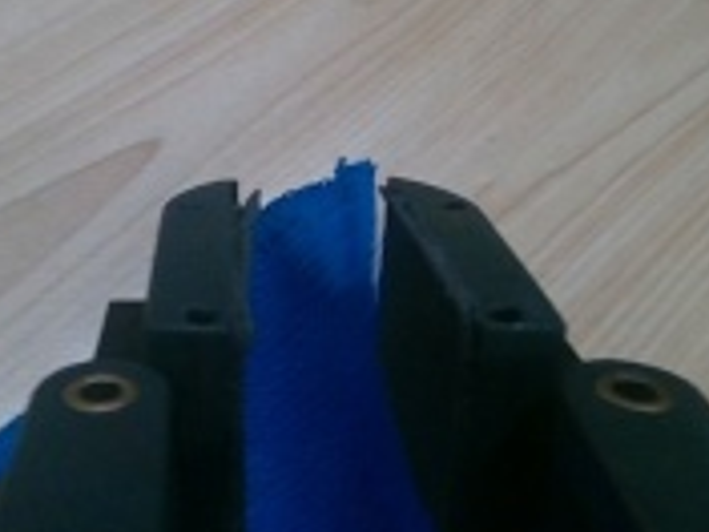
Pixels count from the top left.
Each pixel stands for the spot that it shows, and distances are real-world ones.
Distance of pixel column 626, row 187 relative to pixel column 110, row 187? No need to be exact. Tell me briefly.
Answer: About 118 mm, straight-line.
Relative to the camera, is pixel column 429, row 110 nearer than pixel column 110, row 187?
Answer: nope
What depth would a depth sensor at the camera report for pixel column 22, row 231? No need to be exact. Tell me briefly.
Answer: Approximately 155 mm.
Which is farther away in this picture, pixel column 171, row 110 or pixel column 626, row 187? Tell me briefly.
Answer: Pixel column 626, row 187 is further.
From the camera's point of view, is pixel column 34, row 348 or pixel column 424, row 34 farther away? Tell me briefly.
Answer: I think pixel column 424, row 34.
